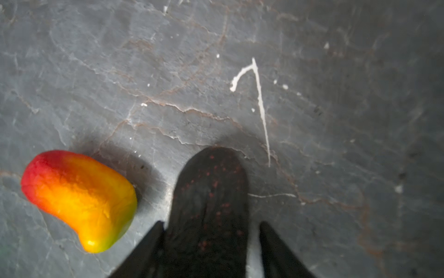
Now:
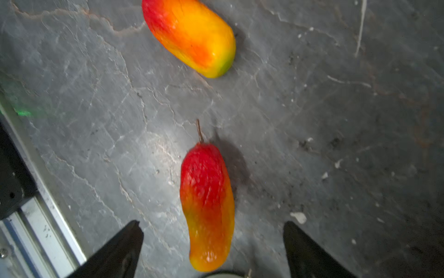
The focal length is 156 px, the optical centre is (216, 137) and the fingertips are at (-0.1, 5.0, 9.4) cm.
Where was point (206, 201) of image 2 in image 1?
out of view
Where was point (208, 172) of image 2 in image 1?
out of view
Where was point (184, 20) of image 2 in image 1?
[59, 206]
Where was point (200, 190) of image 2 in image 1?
out of view
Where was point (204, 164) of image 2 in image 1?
out of view
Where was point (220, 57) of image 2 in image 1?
[102, 239]
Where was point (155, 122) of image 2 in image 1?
[82, 275]
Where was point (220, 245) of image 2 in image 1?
out of view
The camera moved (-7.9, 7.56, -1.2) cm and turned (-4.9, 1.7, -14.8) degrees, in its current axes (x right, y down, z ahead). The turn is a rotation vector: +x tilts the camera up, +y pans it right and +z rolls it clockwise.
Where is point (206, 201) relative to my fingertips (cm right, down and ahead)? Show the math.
Match in image 1: out of view, so can't triangulate
Depth by eye: about 10.4 cm
Right of the camera: about -0.7 cm
Down from the camera: about 4.0 cm
Offset = (right, down, depth) - fingertips = (-0.7, 4.0, 10.4) - (-0.1, 5.0, 9.4) = (-0.6, -1.0, 1.0) cm
Between the fingers? maybe
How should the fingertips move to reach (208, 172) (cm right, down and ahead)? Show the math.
Match in image 1: out of view, so can't triangulate
Depth by eye: about 10.6 cm
Right of the camera: about -0.5 cm
Down from the camera: about 2.2 cm
Offset = (right, down, depth) - fingertips = (-0.5, 2.2, 10.6) - (-0.1, 5.0, 9.4) = (-0.4, -2.8, 1.2) cm
Between the fingers? no
